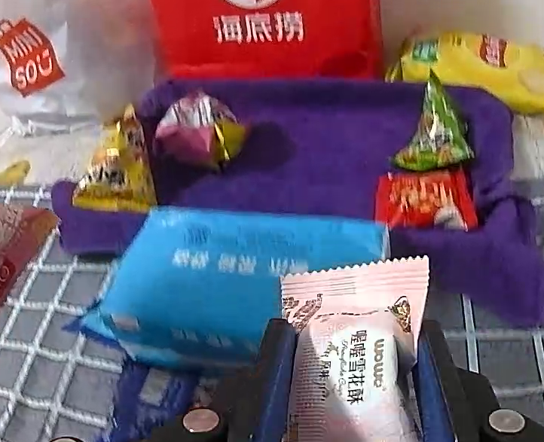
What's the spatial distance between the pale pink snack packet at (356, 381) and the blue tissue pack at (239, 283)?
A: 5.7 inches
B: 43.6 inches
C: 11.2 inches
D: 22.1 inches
A

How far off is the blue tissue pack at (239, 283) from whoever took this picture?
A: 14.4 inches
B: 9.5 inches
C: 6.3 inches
B

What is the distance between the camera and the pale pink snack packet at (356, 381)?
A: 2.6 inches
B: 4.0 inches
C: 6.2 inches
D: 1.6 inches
B

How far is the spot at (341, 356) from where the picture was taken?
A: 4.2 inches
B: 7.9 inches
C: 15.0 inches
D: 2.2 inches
A

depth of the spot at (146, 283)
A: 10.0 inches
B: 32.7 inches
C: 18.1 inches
A

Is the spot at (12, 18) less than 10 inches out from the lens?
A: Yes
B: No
B

